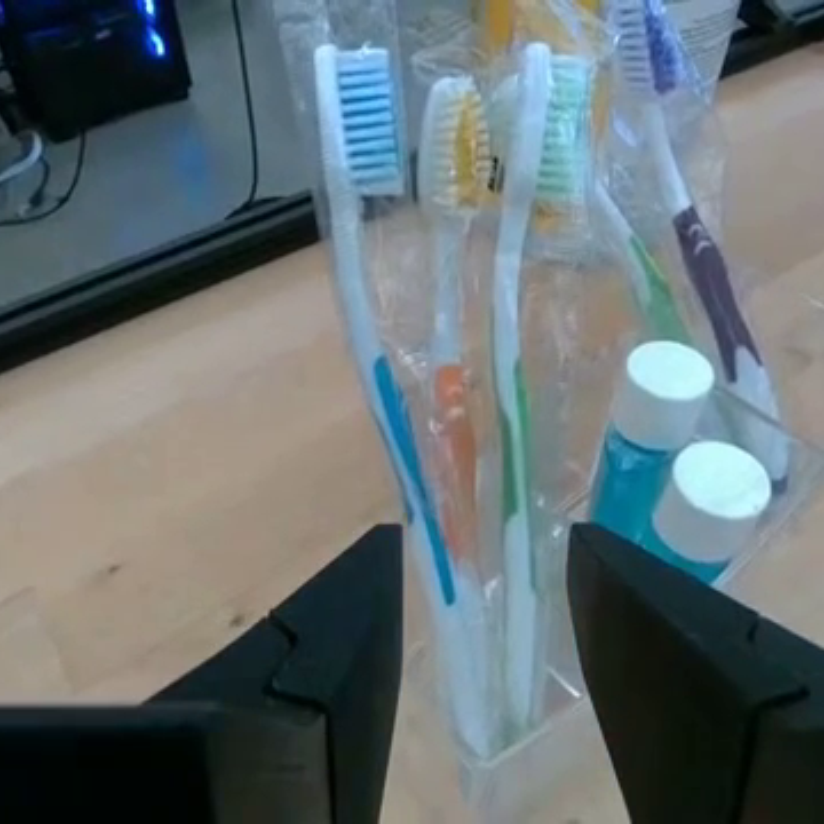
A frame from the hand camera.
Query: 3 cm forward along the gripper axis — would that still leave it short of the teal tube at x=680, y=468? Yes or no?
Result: Yes
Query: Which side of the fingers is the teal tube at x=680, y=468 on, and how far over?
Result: 51 mm to the right
